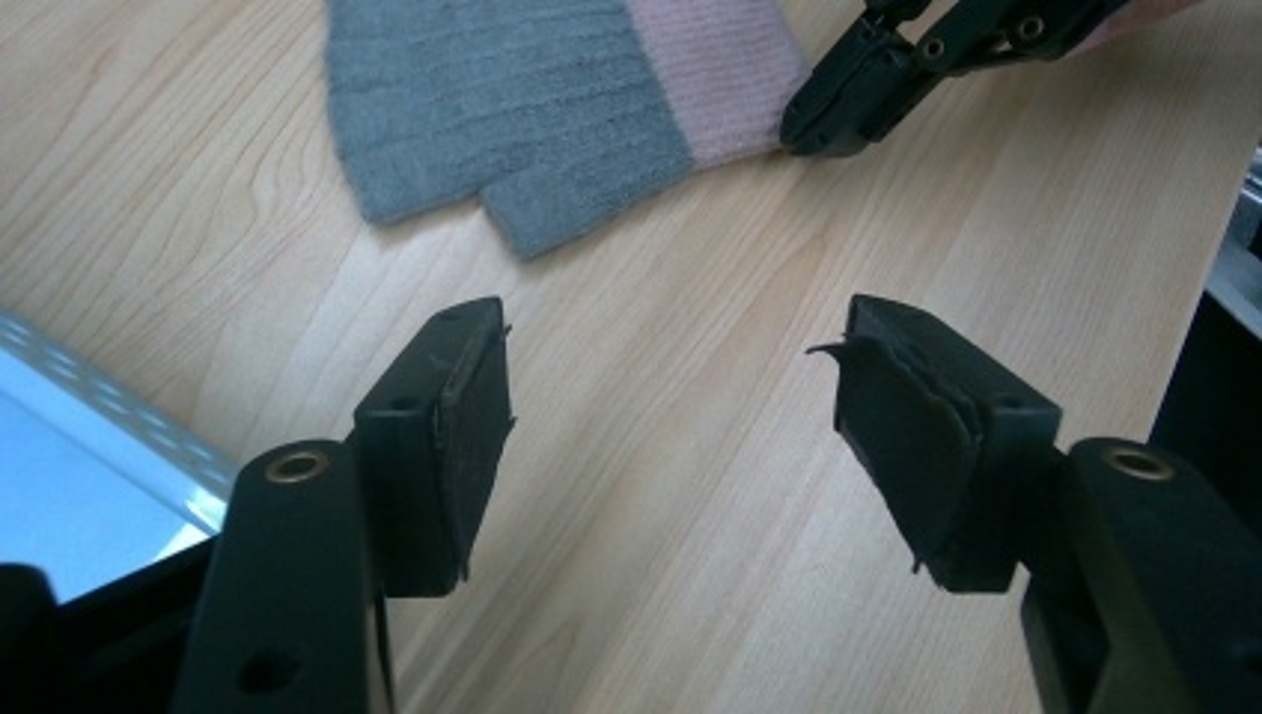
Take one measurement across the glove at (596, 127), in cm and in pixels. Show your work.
True size ≈ 14.3 cm
Endpoints: (331, 127), (775, 127)
Size in pixels = 775 - 331 = 444 px
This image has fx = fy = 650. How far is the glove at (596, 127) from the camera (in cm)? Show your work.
Distance = focal length · true size / size in pixels = 650 · 14.3 / 444 = 20.9 cm
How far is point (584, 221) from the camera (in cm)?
19.9
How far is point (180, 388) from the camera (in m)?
0.185
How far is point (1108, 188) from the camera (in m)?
0.229
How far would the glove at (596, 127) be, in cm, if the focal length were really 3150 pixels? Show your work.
Distance = focal length · true size / size in pixels = 3150 · 14.3 / 444 = 101.5 cm
